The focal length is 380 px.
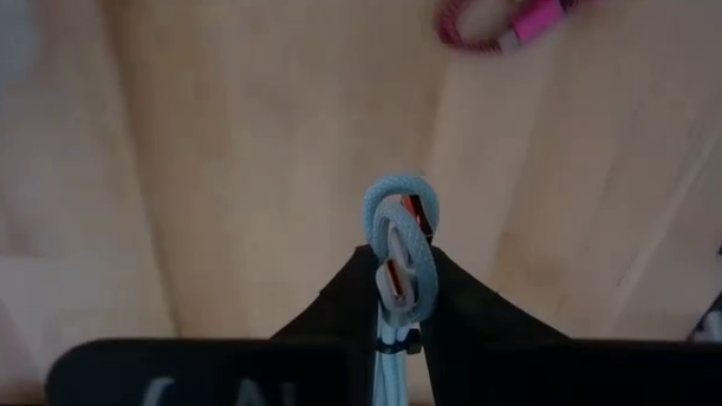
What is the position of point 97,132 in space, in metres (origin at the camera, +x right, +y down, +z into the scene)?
(-0.119, -0.032, 0.173)

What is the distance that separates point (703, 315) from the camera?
24.8 cm

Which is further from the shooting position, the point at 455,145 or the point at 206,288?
the point at 206,288

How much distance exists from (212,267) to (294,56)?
0.123 m

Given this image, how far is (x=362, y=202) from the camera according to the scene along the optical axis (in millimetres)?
196

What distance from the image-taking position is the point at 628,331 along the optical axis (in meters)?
0.256

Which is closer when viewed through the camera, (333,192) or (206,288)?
(333,192)

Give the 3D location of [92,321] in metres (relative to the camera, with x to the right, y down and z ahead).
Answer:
(-0.160, 0.071, 0.229)

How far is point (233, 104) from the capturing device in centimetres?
16.9

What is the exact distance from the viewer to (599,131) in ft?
0.596

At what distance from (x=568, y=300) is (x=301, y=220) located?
174 mm

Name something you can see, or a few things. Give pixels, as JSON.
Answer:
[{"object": "silver-grey cable", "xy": [402, 253]}]

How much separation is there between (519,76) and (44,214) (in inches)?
9.37

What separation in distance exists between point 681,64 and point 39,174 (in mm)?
300

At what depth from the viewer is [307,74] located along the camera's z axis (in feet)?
0.538

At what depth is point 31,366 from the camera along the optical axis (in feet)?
0.806

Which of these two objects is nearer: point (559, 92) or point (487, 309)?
point (487, 309)

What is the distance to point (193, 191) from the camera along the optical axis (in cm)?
18.9
